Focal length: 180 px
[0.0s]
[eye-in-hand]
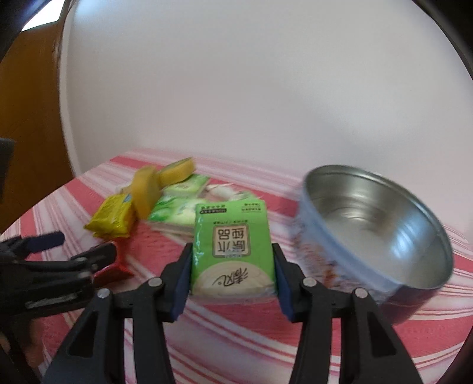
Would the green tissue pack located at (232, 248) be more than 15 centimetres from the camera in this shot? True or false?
false

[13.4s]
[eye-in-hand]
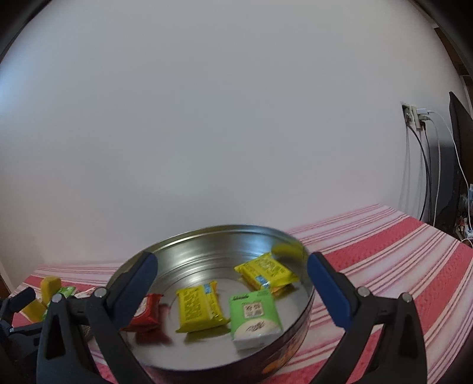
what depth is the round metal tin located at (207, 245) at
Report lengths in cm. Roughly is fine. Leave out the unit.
31

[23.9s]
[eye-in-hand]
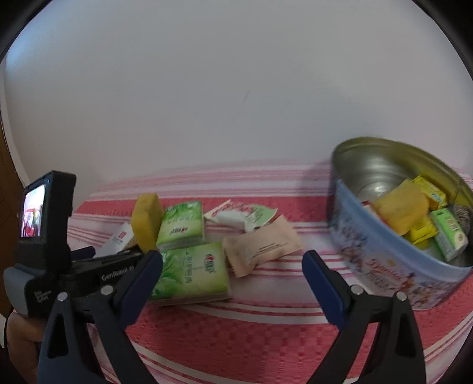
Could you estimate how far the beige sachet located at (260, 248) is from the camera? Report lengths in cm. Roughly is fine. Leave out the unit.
16

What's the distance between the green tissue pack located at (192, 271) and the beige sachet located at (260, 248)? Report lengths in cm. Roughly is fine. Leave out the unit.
7

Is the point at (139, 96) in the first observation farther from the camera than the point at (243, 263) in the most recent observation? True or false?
true

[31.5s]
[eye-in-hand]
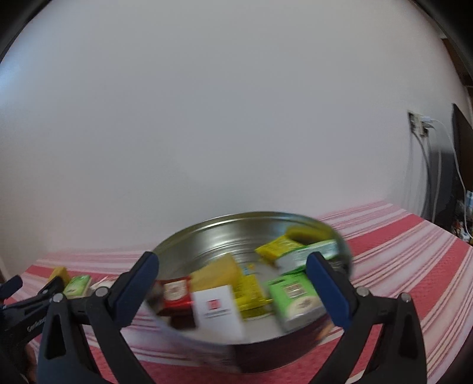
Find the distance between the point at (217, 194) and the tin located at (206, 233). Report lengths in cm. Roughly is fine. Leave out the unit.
9

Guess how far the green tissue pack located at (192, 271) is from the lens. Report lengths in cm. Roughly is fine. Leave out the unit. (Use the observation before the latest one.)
15

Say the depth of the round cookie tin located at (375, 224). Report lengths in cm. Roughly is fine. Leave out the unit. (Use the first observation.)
27

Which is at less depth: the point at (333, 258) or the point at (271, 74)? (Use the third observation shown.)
point at (333, 258)

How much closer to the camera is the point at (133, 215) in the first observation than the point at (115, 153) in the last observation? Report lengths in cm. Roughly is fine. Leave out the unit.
9

